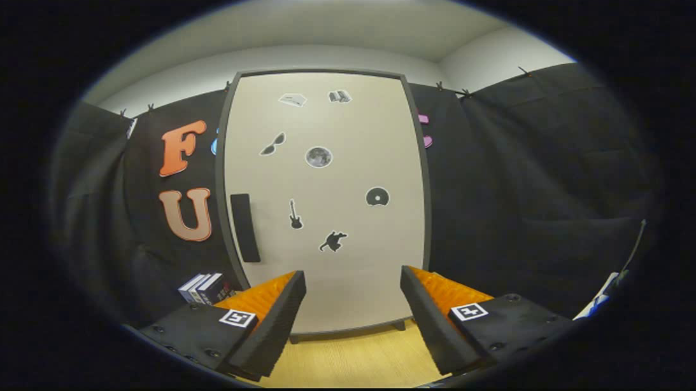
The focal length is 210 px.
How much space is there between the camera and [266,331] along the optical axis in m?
0.07

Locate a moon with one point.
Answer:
[318,156]

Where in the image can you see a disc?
(376, 196)

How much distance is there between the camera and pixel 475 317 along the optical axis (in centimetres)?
6.3

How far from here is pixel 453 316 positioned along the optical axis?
0.231 ft

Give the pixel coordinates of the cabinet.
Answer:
[325, 200]

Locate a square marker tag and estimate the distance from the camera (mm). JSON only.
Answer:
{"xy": [468, 311], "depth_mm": 69}

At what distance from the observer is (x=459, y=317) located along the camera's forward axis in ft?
0.22

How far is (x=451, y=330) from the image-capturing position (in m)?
0.06

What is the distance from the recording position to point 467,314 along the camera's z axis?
0.07m

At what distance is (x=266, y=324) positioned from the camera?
0.241 ft

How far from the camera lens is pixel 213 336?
50mm

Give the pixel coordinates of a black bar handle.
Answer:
[245, 227]

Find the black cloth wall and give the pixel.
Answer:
(509, 187)
